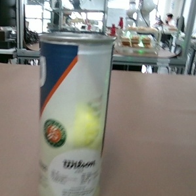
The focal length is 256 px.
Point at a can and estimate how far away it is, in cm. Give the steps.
Location: (72, 127)
Opposite edges: (40, 127), (104, 128)
Apparent size = √((104 - 40)² + (128 - 127)²) = 64 px
Actual size ≈ 6.5 cm
Depth = focal length × actual size / apparent size = 256 × 6.5 / 64 = 26.0 cm
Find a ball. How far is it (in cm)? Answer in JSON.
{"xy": [86, 124], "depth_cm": 24.3}
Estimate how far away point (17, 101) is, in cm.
72.0
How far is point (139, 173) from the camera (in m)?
0.399
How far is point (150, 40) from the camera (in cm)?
193.2
